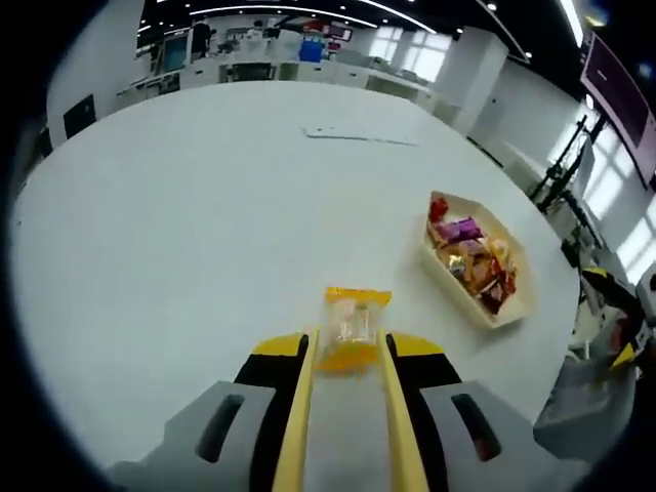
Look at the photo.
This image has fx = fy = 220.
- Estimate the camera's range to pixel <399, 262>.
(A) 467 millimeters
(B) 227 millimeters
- B
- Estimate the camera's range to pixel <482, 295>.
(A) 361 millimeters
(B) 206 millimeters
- B
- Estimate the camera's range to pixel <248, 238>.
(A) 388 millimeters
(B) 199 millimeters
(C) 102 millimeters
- B
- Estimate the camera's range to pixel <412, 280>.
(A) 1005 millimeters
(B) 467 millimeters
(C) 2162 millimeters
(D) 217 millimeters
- D
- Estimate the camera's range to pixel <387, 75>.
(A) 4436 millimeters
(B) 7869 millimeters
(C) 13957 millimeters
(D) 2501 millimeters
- D
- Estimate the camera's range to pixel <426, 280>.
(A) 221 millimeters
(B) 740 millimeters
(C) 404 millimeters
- A
